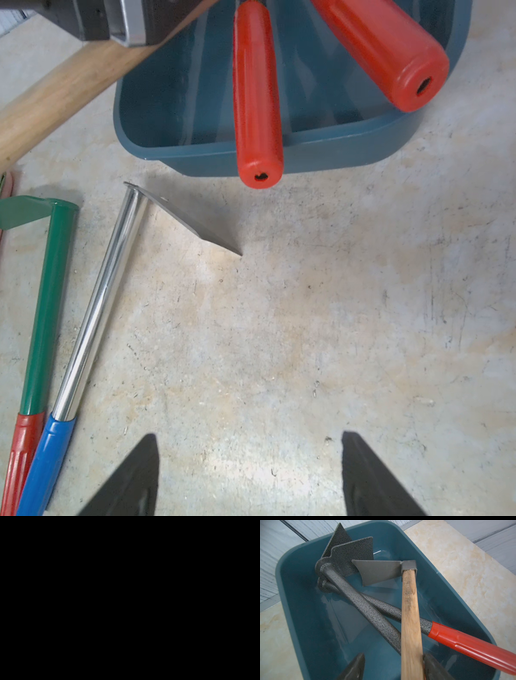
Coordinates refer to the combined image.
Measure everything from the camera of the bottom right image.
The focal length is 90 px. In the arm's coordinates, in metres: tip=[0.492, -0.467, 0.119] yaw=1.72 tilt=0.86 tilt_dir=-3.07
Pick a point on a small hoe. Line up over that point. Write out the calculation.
Small hoe: pixel (410, 610)
Spot straight below the gripper: (386, 649)
Error right in the picture ≈ 0.026 m
Error up in the picture ≈ 0.049 m
Picture right, in the arm's axes = (cos(yaw), sin(yaw)) = (cos(1.72), sin(1.72)) = (-0.149, 0.989)
Picture up, in the arm's axes = (-sin(yaw), cos(yaw)) = (-0.989, -0.149)
Move = error right × picture right + error up × picture up = 0.026 × (-0.149, 0.989) + 0.049 × (-0.989, -0.149) = (-0.052, 0.018) m
New position = tip + move = (0.492, -0.467) + (-0.052, 0.018) = (0.440, -0.449) m
Distance to move = √((-0.052)² + 0.018²) = 0.055 m
Already lined up (within 0.02 m)? 0.055 ≥ 0.02, so no
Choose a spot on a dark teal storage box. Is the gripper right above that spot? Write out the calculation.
Dark teal storage box: pixel (301, 617)
Spot straight below the gripper: (386, 649)
Error right in the picture ≈ -0.143 m
Error up in the picture ≈ 0.049 m
Picture right, in the arm's axes = (cos(yaw), sin(yaw)) = (cos(1.72), sin(1.72)) = (-0.149, 0.989)
Picture up, in the arm's axes = (-sin(yaw), cos(yaw)) = (-0.989, -0.149)
Move = error right × picture right + error up × picture up = -0.143 × (-0.149, 0.989) + 0.049 × (-0.989, -0.149) = (-0.027, -0.149) m
New position = tip + move = (0.492, -0.467) + (-0.027, -0.149) = (0.465, -0.616) m
Distance to move = √((-0.027)² + (-0.149)²) = 0.151 m
Lined up (within 0.02 m)? 0.151 ≥ 0.02, so no
